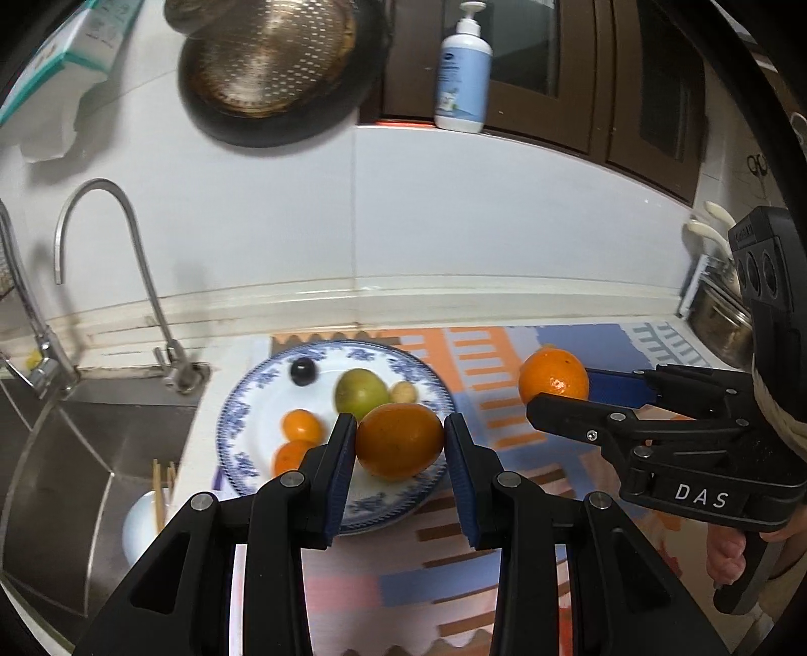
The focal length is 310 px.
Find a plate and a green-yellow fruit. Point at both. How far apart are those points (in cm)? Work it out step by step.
Plate: at (247, 429), depth ≈ 25.1 cm
Green-yellow fruit: at (359, 392), depth ≈ 25.1 cm
Gap across the image ≈ 11.2 cm
Depth gap = 25.1 - 25.1 = 0.0 cm
Distance = √(gap across the image² + depth gap²) = √(11.2² + 0.0²) = 11.2 cm
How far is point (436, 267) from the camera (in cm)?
39.1
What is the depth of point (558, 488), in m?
0.222
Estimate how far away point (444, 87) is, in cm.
26.5
